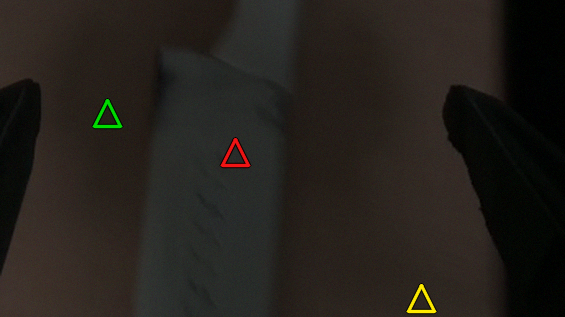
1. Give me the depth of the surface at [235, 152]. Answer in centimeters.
17.8 cm.
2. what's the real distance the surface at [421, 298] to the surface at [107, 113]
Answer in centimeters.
12.8 cm.
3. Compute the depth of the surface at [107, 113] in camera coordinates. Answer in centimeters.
19.2 cm.
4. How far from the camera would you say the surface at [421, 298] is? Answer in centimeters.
19.2 cm.
